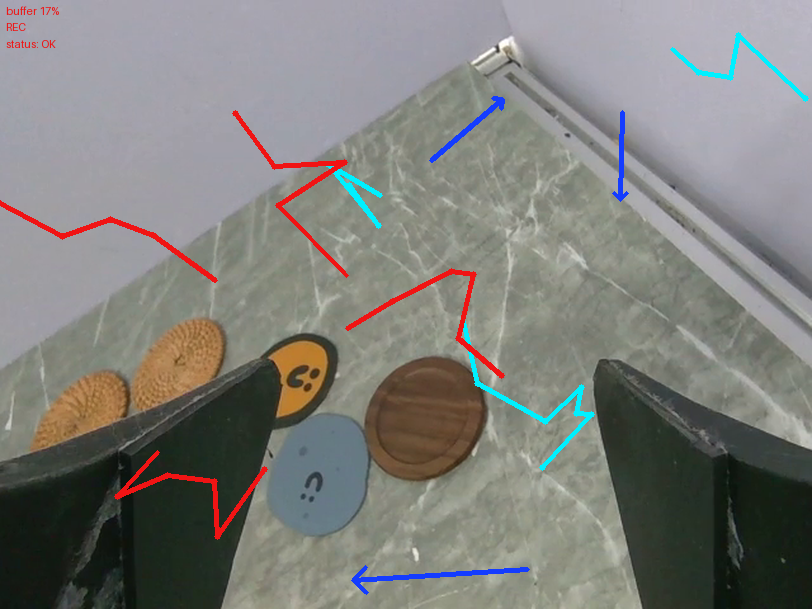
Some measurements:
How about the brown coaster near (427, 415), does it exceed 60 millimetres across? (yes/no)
Yes.
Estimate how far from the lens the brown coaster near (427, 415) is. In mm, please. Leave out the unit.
385
